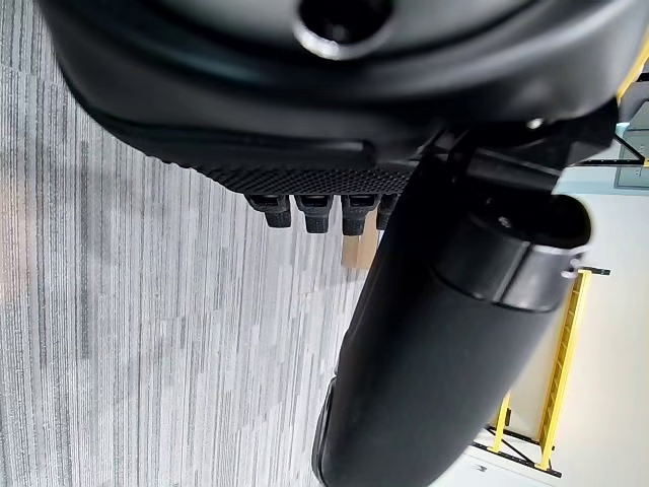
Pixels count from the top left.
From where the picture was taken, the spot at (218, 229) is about 35 in away.
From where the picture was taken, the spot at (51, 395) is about 23 in away.
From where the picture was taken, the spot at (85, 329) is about 24 in away.
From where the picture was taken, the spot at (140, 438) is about 30 in away.
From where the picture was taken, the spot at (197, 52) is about 2 in away.
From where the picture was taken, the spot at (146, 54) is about 2 in away.
